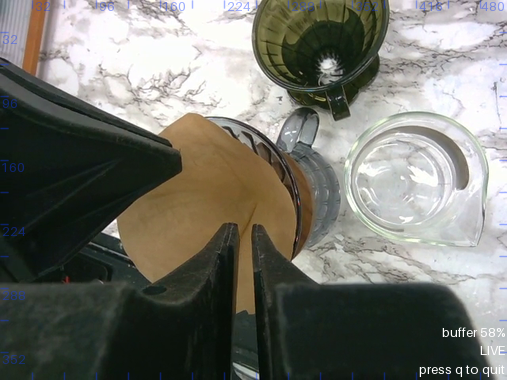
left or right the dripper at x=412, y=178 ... right
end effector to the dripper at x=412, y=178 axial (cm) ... 11.5
